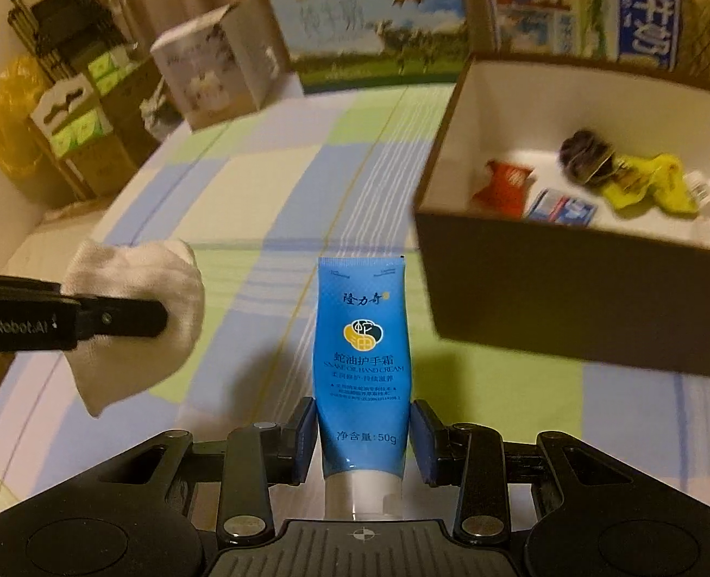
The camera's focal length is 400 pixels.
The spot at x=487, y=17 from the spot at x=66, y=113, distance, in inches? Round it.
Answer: 59
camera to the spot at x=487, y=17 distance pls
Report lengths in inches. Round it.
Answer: 19
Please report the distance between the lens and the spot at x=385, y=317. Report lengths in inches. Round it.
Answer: 7
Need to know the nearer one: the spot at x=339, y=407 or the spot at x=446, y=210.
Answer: spot at x=339, y=407
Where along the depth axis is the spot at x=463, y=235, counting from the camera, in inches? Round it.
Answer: 8
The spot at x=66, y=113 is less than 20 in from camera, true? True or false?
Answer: false
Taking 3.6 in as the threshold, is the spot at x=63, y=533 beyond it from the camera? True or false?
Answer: false
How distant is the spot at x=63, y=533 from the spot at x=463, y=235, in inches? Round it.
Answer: 8
